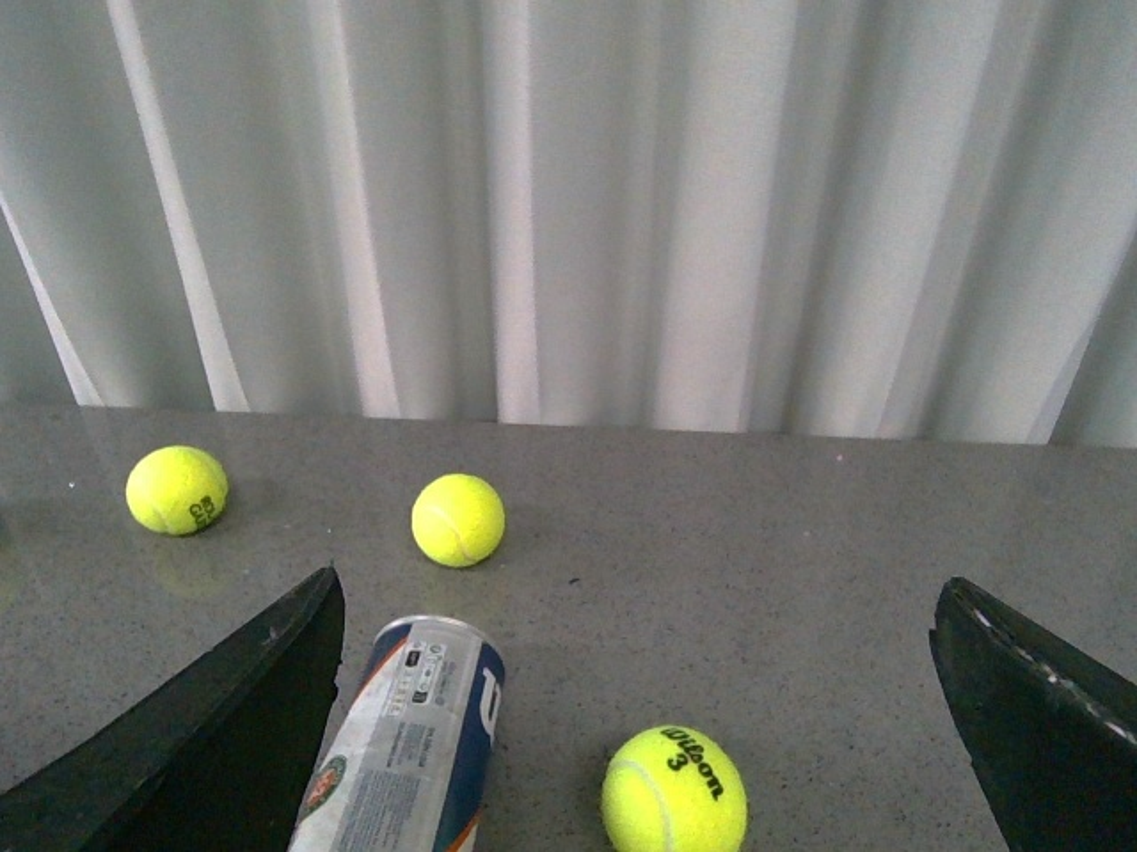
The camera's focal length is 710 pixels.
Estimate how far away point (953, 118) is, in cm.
55.5
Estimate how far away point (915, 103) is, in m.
0.56
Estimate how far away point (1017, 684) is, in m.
0.08
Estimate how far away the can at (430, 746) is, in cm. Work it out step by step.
Physical size ≈ 7.4 cm
Endpoints: (339, 728), (489, 759)
Apparent size = √((489 − 339)² + (759 − 728)²) = 153 px
Depth = focal length × physical size ÷ apparent size = 710 × 7.4 ÷ 153 = 34.3 cm
